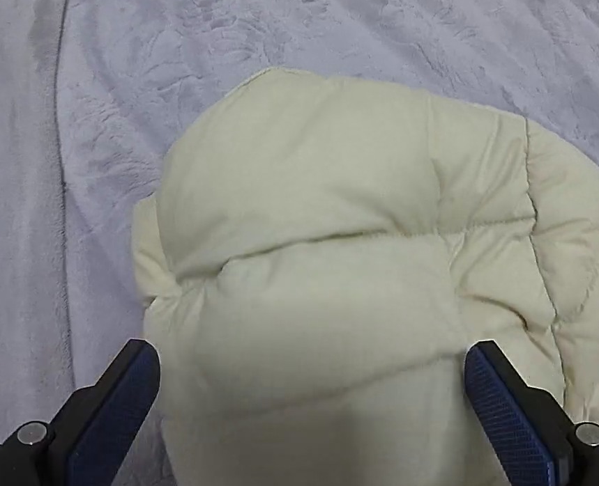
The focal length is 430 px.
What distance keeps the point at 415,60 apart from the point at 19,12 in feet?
0.829

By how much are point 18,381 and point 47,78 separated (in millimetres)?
156

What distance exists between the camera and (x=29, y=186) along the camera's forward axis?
7.13 inches

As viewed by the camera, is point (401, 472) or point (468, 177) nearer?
point (401, 472)

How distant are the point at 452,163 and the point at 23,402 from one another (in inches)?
7.90

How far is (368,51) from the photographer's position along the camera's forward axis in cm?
24.7

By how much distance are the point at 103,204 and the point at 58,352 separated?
0.248 feet

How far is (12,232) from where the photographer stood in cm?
17.4

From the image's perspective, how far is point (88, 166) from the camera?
0.198 metres

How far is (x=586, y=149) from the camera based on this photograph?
0.294m

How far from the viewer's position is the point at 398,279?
10.9 centimetres

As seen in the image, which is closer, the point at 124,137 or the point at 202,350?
the point at 202,350

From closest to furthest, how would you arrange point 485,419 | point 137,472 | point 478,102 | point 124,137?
point 485,419
point 137,472
point 124,137
point 478,102

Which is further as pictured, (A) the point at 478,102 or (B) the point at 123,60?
(A) the point at 478,102

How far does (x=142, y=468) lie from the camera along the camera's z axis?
165 mm

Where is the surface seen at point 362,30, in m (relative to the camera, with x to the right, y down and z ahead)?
(0.040, -0.137, 0.251)

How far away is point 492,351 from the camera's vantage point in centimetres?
9.9

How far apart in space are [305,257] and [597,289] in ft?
0.344

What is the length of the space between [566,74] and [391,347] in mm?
326

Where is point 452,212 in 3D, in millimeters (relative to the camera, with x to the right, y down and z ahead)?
(45, -9, 121)

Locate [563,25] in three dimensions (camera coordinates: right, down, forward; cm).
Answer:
(25.5, -20.9, 31.9)

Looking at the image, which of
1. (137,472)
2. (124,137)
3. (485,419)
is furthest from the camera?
(124,137)

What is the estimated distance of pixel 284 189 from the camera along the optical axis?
0.357 ft
